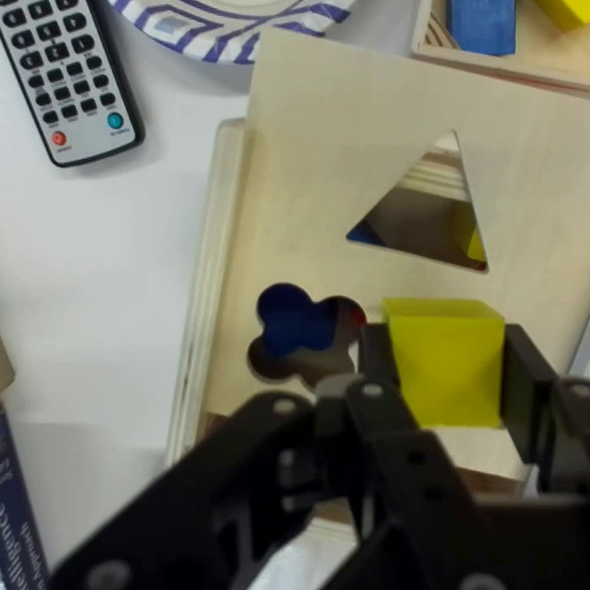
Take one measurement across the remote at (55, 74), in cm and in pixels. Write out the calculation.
True span ≈ 5.0 cm
Edge pixels: (21, 87), (115, 53)
Span in pixels = √((115 - 21)² + (87 - 53)²) = 100 px
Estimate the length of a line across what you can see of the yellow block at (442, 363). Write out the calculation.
True span ≈ 2.6 cm
Edge pixels: (396, 363), (501, 363)
Span in pixels = 501 - 396 = 105 px
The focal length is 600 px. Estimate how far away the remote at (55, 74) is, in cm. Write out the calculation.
Distance = focal length · true span / span in pixels = 600 · 5.0 / 100 = 30.0 cm
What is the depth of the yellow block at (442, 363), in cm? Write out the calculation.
Distance = focal length · true span / span in pixels = 600 · 2.6 / 105 = 14.9 cm
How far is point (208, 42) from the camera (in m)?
0.265
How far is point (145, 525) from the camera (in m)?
0.088
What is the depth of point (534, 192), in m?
0.188
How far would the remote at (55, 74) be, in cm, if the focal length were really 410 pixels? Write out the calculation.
Distance = focal length · true span / span in pixels = 410 · 5.0 / 100 = 20.5 cm
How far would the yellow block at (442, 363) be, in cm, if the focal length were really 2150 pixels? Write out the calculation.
Distance = focal length · true span / span in pixels = 2150 · 2.6 / 105 = 53.2 cm
